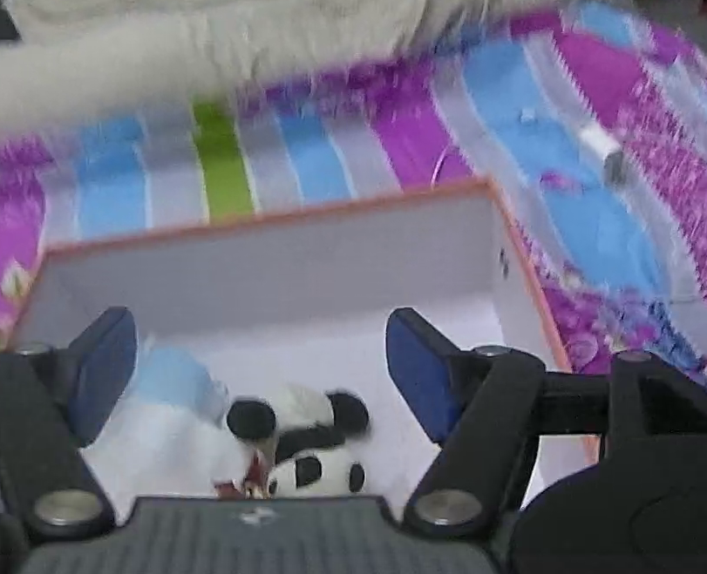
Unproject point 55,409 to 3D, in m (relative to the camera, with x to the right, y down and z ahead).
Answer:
(-0.040, 0.018, 0.082)

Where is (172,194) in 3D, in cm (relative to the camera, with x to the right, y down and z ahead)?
(-18.6, -9.4, 64.4)

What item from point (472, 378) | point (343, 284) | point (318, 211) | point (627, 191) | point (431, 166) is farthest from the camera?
point (431, 166)

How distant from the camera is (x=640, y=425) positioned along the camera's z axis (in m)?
0.084

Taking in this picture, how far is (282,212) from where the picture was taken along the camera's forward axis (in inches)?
17.53

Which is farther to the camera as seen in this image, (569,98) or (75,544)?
(569,98)

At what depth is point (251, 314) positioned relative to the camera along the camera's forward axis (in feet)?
1.661

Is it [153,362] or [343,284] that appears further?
[343,284]

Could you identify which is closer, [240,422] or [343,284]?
[240,422]

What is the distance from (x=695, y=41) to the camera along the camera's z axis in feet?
5.826

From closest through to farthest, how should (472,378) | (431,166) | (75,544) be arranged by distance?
(75,544) → (472,378) → (431,166)

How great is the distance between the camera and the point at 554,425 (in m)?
0.100

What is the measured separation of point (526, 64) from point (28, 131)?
578 millimetres

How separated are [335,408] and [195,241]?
0.154 m

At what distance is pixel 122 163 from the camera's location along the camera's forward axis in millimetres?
664

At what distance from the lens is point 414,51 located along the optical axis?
0.728 meters

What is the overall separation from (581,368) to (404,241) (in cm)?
15.6

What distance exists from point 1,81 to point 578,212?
2.262 ft

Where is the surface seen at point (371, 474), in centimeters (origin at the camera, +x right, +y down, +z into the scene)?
(1.5, 12.4, 41.8)

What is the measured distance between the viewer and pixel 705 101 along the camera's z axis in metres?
0.546

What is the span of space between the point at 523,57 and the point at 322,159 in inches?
10.21

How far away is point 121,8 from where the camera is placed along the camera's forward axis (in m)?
0.890

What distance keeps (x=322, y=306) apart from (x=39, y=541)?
447mm
